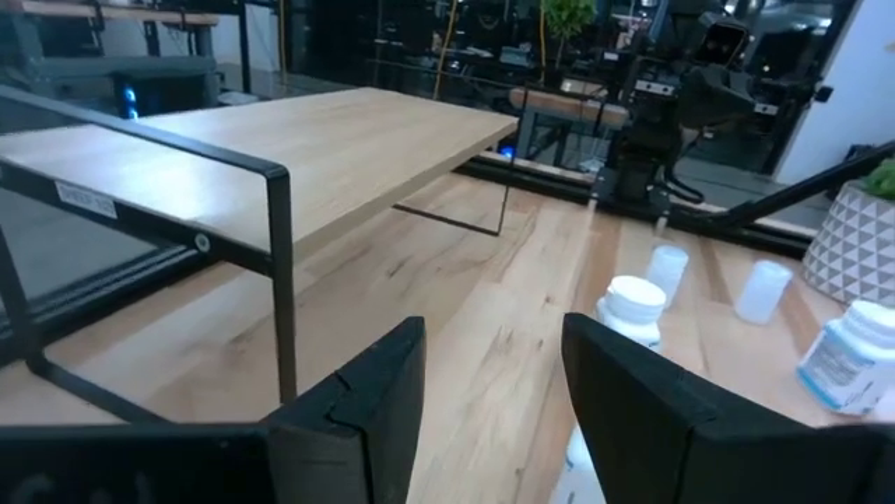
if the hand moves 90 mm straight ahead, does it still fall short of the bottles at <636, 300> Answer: Yes
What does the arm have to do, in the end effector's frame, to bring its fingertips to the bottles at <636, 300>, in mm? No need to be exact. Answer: right: 118, down: 80 and forward: 189
